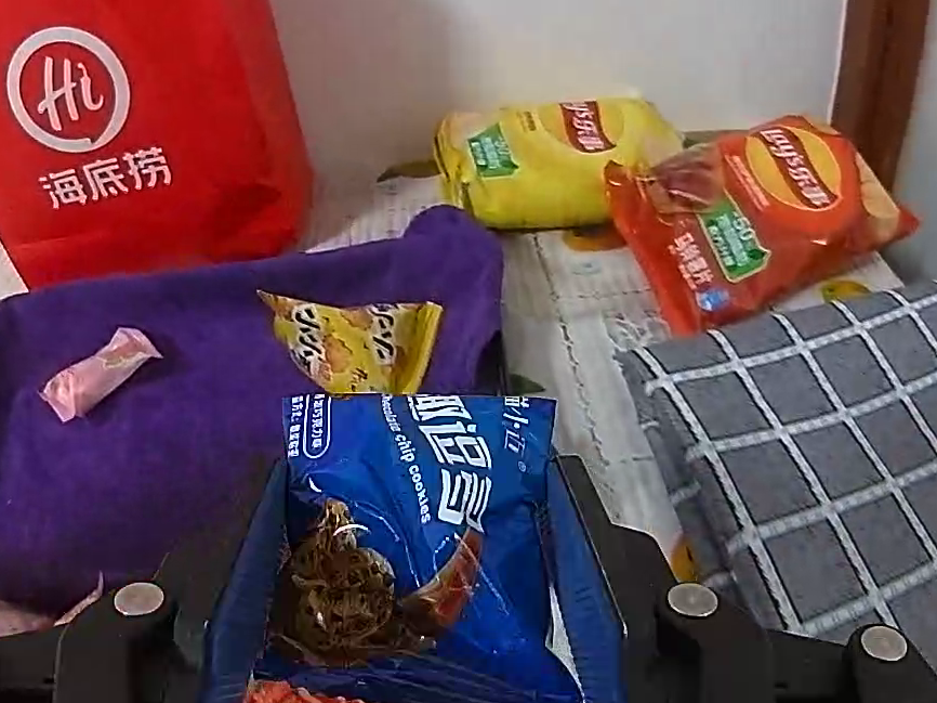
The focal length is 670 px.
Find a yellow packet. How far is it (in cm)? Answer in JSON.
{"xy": [381, 343], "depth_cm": 31.8}
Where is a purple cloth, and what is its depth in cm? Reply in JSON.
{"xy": [14, 505], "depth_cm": 30.5}
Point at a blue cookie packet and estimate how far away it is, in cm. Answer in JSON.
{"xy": [411, 584], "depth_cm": 10.0}
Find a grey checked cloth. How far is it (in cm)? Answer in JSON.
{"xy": [862, 461], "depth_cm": 23.2}
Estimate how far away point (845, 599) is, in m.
0.186
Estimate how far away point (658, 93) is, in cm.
50.2
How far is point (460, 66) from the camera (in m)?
0.482
